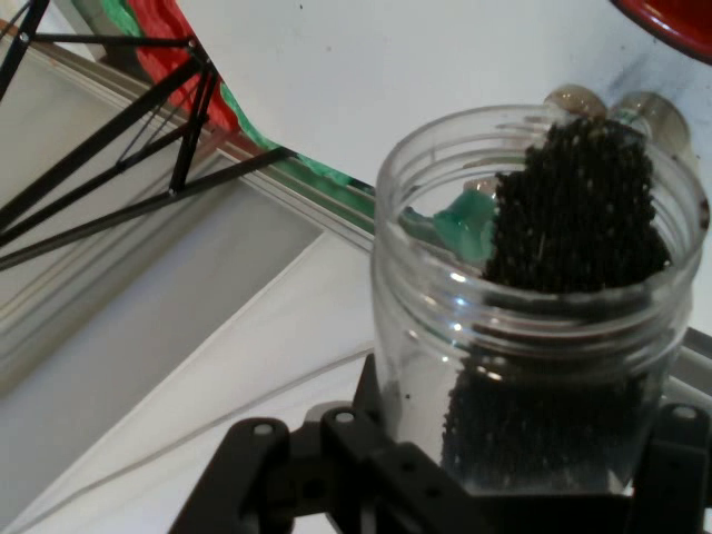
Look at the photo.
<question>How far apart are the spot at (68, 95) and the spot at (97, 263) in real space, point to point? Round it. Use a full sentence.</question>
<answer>A straight line from the spot at (68, 95) to the spot at (97, 263) would be 88 cm long.</answer>
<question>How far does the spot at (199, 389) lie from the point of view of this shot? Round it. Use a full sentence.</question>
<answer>The z-distance from the camera to the spot at (199, 389) is 85 cm.</answer>
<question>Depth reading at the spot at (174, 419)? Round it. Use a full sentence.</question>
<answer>The photo places the spot at (174, 419) at a depth of 83 cm.</answer>
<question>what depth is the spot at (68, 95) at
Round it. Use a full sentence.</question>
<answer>The depth at the spot at (68, 95) is 175 cm.</answer>
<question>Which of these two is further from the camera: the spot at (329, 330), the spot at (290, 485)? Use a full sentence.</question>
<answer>From the camera's viewpoint, the farther of the spot at (329, 330) and the spot at (290, 485) is the spot at (329, 330).</answer>
